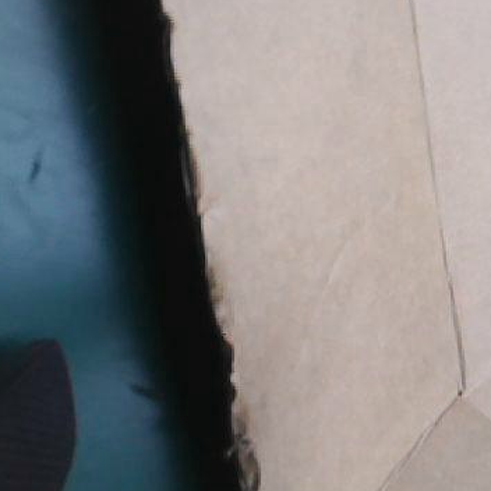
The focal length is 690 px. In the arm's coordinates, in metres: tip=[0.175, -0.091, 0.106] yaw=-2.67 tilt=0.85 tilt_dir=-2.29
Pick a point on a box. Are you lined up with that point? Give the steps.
Box: at (338, 253)
Going straight down, the gripper lands at: (177, 341)
Error right in the picture ≈ 0.045 m
Error up in the picture ≈ 0.014 m
Picture right, in the arm's axes = (cos(yaw), sin(yaw)) = (cos(-2.67), sin(-2.67)) = (-0.891, -0.454)
Picture up, in the arm's axes = (-sin(yaw), cos(yaw)) = (0.454, -0.891)
Move = error right × picture right + error up × picture up = 0.045 × (-0.891, -0.454) + 0.014 × (0.454, -0.891) = (-0.034, -0.033) m
Goal = tip + move = (0.175, -0.091) + (-0.034, -0.033) = (0.141, -0.124) m
Distance to move = √((-0.034)² + (-0.033)²) = 0.047 m
Lined up (within 0.02 m)? 0.047 ≥ 0.02, so no
